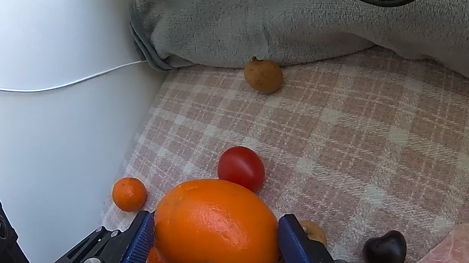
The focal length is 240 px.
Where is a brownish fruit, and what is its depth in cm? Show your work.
Pixel: (263, 75)
Endpoints: (244, 71), (283, 81)
Size in the image = √((283 - 244)² + (81 - 71)²) = 40 px
True size ≈ 3.0 cm
Distance = focal length · true size / size in the image = 240 · 3.0 / 40 = 18.0 cm
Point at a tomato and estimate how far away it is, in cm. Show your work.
Pixel: (241, 167)
Endpoints: (219, 158), (265, 175)
Size in the image = √((265 - 219)² + (175 - 158)²) = 49 px
True size ≈ 3.2 cm
Distance = focal length · true size / size in the image = 240 · 3.2 / 49 = 15.7 cm
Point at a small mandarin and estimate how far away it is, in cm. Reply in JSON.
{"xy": [129, 194], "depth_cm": 22.8}
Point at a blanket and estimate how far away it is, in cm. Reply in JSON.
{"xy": [290, 9], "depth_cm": 13.7}
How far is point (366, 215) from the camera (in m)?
0.11
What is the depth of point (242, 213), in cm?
11.1
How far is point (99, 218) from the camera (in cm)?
32.2
